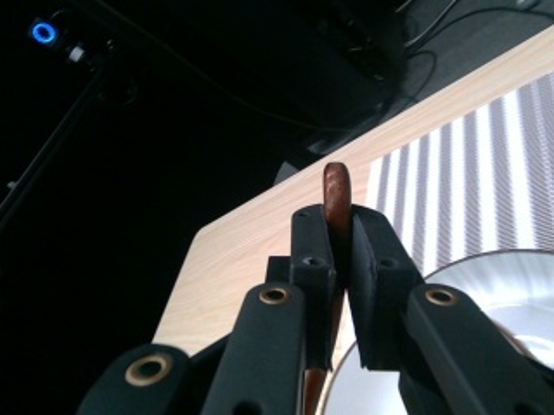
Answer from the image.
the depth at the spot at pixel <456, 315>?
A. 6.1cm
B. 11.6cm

A

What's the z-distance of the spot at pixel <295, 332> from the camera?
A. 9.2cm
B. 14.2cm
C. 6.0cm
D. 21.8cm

C

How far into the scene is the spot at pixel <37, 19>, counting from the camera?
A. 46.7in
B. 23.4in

A

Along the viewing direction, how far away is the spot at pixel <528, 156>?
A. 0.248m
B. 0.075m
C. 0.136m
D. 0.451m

A

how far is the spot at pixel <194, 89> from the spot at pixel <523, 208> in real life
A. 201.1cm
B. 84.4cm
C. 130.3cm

C

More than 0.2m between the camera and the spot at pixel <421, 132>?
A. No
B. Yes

B

